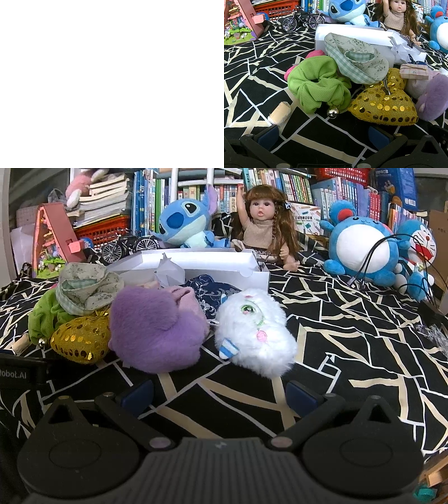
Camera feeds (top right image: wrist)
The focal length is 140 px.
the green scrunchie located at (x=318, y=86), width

6.1 cm

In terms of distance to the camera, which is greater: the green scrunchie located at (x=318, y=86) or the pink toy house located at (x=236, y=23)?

the pink toy house

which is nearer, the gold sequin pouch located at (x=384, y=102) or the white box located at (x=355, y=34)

the gold sequin pouch

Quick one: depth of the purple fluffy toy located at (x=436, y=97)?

12.6 cm

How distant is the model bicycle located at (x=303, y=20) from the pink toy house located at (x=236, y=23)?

27.0 cm

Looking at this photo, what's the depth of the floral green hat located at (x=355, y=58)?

16.7 cm

